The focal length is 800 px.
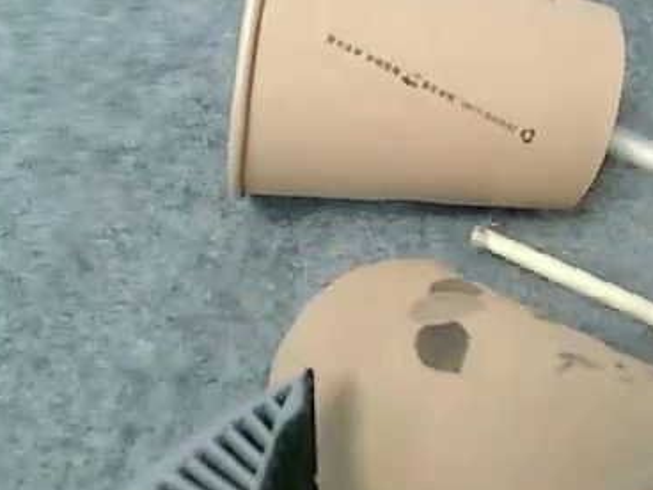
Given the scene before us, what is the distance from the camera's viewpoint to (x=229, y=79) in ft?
0.83

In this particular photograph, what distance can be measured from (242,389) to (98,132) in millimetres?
94

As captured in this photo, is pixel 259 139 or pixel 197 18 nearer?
pixel 259 139

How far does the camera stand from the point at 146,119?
24.5cm

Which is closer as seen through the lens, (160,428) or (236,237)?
(160,428)

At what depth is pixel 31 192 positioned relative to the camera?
0.23m

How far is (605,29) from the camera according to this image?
0.19m

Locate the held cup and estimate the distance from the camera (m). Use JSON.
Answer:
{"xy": [556, 467], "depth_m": 0.093}

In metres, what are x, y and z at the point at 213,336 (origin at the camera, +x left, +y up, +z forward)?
(0.029, -0.023, 0.206)

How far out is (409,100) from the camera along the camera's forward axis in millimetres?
177

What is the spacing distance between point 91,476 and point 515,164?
4.80 inches

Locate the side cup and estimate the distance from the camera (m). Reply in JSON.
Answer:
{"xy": [423, 66], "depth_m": 0.176}

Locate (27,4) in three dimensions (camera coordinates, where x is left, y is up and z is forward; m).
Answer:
(0.098, 0.079, 0.273)

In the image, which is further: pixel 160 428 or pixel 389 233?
pixel 389 233

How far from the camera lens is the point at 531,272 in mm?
213

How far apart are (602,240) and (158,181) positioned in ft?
0.41

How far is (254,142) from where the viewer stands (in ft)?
0.59

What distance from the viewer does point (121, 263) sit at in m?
0.22
